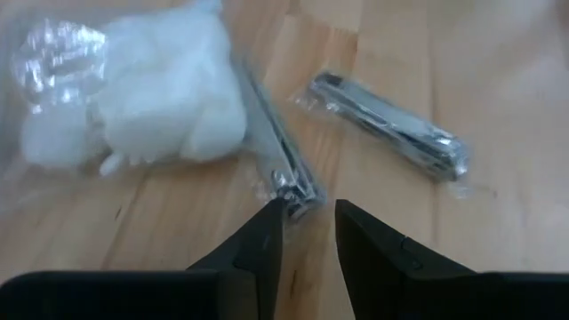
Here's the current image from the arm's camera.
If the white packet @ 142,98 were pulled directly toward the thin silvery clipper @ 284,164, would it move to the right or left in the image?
right
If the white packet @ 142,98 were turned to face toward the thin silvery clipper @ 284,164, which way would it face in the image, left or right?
right
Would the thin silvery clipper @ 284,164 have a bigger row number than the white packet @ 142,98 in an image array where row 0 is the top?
yes
